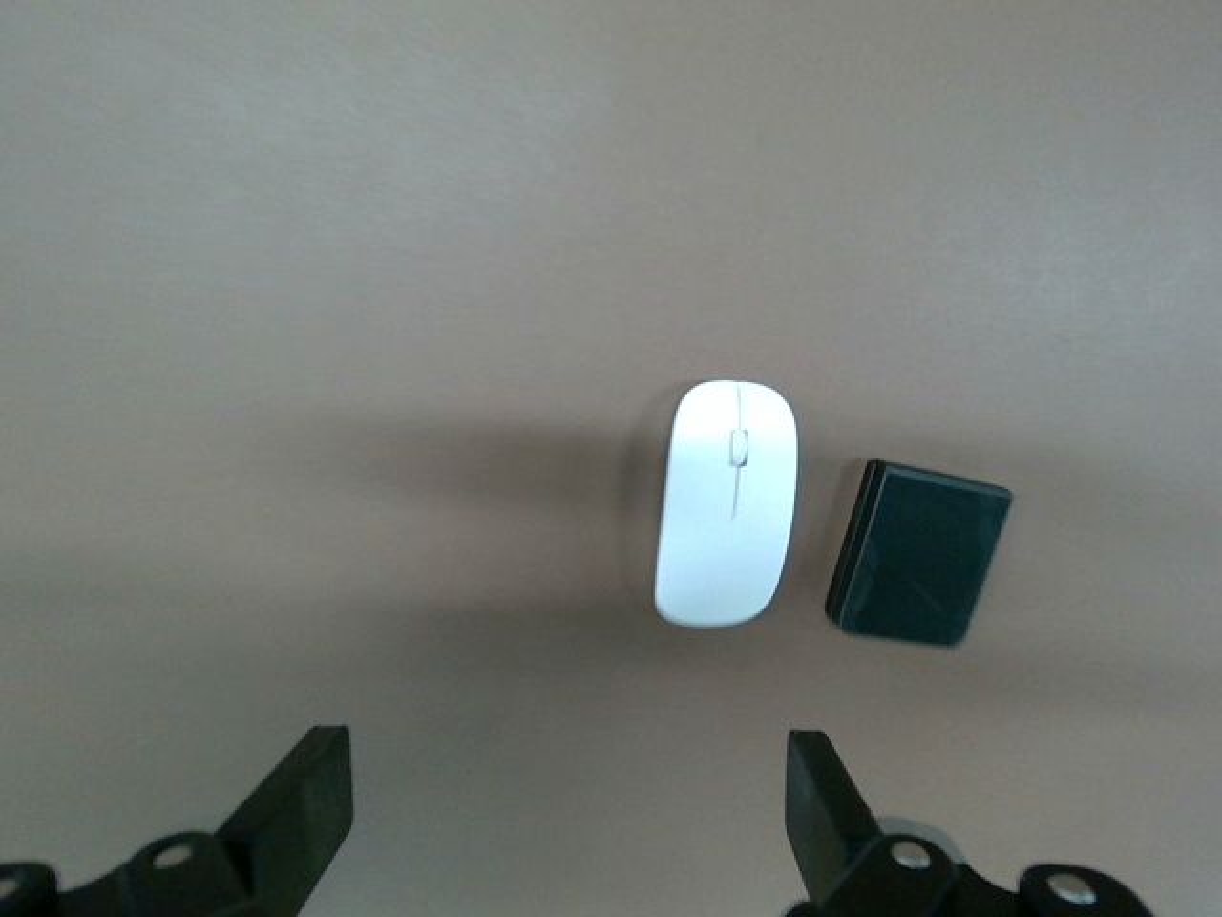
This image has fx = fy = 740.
What gripper opening do I need for the white mouse? 2.3 in
What's the overall length of the white mouse? 4.4 in
